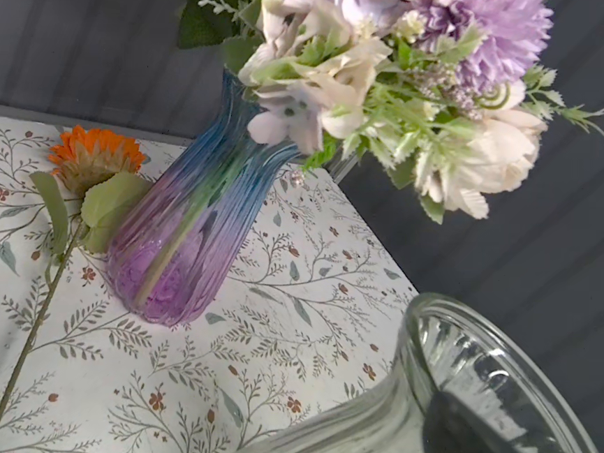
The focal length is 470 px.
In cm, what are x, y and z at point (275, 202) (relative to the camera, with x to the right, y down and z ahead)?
(-4.1, -3.3, 67.3)

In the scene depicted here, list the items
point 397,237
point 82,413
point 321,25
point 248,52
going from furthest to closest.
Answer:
point 397,237 > point 82,413 > point 248,52 > point 321,25

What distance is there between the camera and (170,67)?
0.564m

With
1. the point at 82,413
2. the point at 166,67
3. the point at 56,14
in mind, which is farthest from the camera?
the point at 166,67

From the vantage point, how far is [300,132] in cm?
21.5

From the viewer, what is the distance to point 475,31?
0.168 metres

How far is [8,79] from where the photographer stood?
1.481 ft

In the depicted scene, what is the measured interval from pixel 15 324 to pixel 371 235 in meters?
0.563

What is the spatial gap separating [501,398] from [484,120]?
13.0cm

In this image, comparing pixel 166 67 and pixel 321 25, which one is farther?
pixel 166 67

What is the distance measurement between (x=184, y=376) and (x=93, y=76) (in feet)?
1.109

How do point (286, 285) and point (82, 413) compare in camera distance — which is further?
point (286, 285)

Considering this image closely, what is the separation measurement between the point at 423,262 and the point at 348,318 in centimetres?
27.2

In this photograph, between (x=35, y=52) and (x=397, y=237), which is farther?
(x=397, y=237)

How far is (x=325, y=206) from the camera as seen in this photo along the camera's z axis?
75.9cm

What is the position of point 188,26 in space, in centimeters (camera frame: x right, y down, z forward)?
(-6.8, -11.4, 26.8)

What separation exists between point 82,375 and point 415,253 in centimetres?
60.9

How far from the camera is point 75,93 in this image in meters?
0.514

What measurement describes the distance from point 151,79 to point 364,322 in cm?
38.2

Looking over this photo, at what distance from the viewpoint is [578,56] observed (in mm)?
695

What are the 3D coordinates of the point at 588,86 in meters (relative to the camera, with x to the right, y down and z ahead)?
(0.356, -0.176, 0.690)

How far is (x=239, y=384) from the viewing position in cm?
43.2

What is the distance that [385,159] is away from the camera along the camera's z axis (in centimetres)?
22.3
